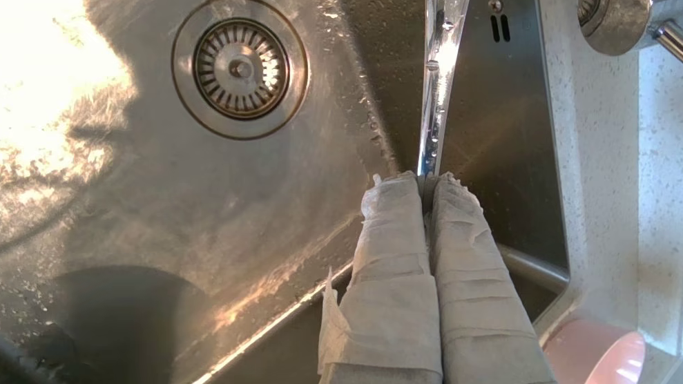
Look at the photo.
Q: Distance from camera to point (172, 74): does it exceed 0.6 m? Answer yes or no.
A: no
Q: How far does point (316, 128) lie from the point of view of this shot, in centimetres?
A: 44.3
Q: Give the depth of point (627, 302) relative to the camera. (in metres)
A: 0.454
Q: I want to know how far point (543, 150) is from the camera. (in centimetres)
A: 34.9
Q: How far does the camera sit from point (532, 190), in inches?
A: 14.7
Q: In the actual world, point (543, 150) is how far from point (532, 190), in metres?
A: 0.042
